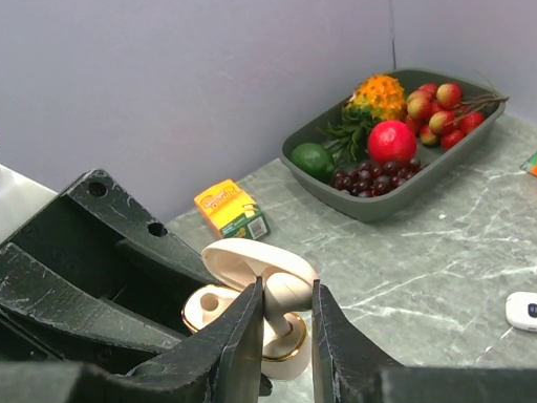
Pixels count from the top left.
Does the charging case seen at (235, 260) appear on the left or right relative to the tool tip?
left
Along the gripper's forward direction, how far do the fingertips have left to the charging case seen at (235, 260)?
about 0.8 in
